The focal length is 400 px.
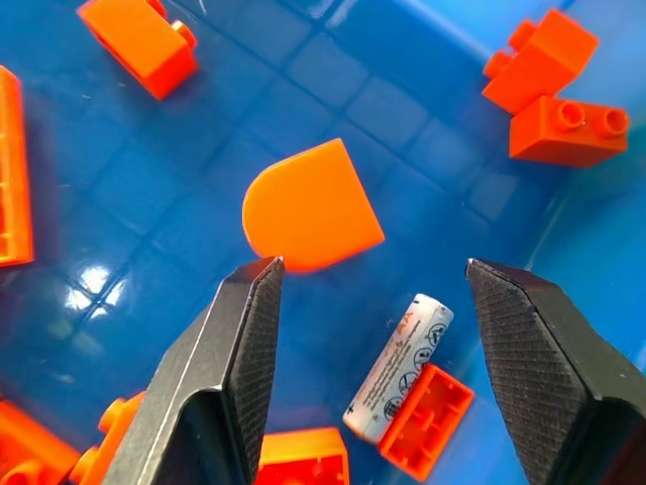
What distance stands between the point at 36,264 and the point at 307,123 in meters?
0.107

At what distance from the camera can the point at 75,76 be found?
145 mm

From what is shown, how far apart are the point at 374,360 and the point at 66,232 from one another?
0.379 ft

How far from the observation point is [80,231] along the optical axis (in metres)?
0.136

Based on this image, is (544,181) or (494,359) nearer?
(494,359)

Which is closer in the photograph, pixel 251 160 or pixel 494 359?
pixel 494 359

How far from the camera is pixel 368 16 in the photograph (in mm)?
164

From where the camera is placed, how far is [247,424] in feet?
0.222

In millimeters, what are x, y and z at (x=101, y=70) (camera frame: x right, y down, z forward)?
(-81, -64, 147)

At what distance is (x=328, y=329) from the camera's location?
0.139 meters

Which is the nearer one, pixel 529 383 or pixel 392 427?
pixel 529 383

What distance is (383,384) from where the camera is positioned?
0.414 feet

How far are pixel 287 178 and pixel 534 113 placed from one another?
95 mm

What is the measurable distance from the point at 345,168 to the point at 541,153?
0.271 feet

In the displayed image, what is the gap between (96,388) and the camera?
0.420 ft

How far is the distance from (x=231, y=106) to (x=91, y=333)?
9.5 cm

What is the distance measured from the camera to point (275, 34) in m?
0.159

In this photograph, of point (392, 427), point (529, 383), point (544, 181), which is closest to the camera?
point (529, 383)

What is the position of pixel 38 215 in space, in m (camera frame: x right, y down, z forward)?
(-0.096, -0.009, 0.135)

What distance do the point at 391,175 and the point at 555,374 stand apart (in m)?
0.100

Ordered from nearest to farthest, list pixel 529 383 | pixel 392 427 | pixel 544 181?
pixel 529 383 < pixel 392 427 < pixel 544 181

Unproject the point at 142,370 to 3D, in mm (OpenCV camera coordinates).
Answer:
(-58, 42, 130)

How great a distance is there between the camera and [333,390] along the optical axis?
0.138 metres
